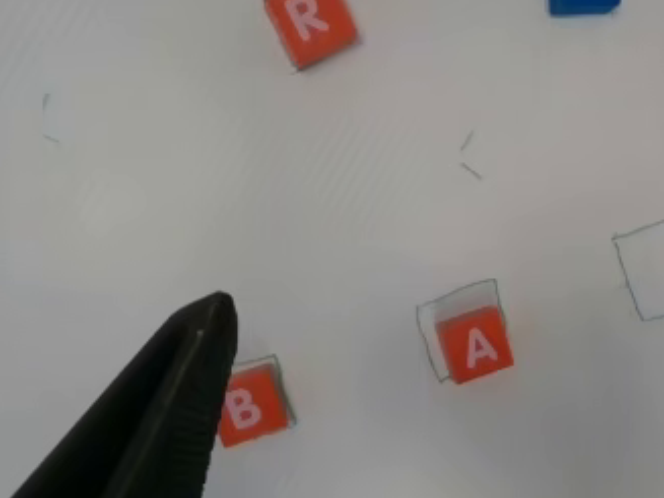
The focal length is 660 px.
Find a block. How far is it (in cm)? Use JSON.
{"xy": [470, 334], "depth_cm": 31.1}
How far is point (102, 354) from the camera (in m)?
0.296
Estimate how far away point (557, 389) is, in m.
0.339
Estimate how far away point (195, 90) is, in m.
0.286
